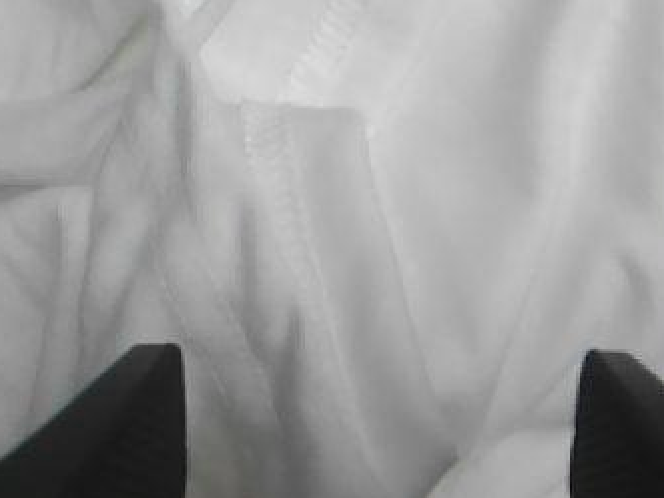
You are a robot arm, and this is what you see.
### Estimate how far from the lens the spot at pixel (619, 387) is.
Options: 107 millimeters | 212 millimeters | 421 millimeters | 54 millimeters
107 millimeters

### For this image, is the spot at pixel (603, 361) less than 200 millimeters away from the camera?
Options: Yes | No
Yes

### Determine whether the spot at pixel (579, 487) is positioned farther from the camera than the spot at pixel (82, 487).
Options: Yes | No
Yes

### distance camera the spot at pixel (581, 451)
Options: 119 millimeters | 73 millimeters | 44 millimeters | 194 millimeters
119 millimeters

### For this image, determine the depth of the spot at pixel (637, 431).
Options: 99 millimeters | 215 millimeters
99 millimeters

